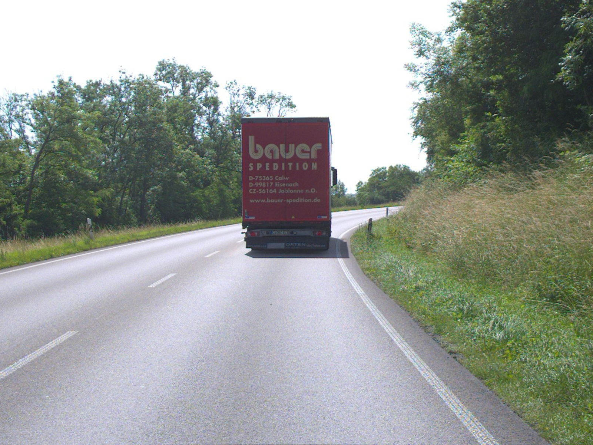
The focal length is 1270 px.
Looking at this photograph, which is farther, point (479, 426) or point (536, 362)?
point (536, 362)

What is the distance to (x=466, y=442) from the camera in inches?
322

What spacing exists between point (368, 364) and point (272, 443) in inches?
154

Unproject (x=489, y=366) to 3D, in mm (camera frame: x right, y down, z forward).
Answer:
(1811, 1341, 11971)

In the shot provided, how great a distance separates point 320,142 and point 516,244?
45.7 ft

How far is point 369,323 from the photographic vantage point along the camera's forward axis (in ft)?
52.6

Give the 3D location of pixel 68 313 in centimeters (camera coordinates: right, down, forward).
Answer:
(-310, 123, 1727)

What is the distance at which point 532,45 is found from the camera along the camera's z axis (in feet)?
109

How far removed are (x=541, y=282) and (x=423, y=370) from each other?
743 centimetres

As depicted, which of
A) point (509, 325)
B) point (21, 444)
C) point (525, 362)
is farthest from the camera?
point (509, 325)

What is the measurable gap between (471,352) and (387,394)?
309 centimetres

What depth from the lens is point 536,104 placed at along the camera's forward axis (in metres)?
33.6

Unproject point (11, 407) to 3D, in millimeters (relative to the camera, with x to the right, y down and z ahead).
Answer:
(-2119, 1369, 9428)

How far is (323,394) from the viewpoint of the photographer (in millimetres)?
10123

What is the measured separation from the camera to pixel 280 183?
3593 cm

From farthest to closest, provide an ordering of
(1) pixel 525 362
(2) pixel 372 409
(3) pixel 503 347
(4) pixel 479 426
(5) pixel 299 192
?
1. (5) pixel 299 192
2. (3) pixel 503 347
3. (1) pixel 525 362
4. (2) pixel 372 409
5. (4) pixel 479 426

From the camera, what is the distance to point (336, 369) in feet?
38.4

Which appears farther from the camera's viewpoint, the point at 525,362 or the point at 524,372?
the point at 525,362

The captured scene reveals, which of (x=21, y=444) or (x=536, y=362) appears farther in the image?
(x=536, y=362)

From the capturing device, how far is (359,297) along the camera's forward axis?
2019 centimetres

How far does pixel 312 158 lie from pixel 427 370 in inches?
963

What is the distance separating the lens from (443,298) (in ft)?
59.6

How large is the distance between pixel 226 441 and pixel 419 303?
11.0 metres
